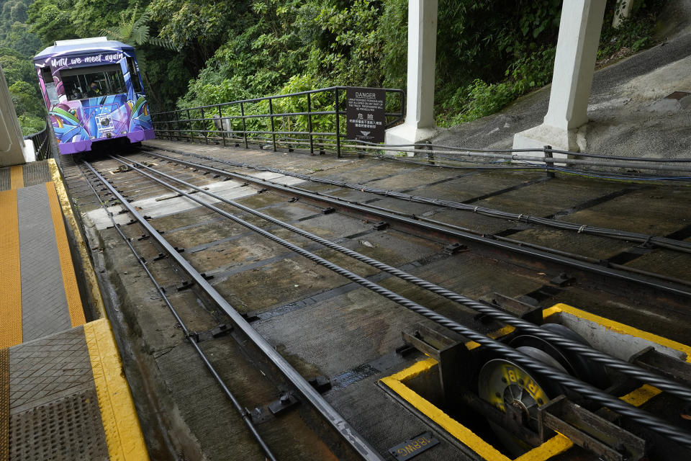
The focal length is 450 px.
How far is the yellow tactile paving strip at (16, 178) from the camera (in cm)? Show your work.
Edges: (15, 165), (17, 189)
Actual size ≈ 31.2 cm
Size in pixels = √((17 - 15)² + (189 - 165)²) = 24 px
Distance = focal length · actual size / size in pixels = 450 · 31.2 / 24 = 585.0 cm
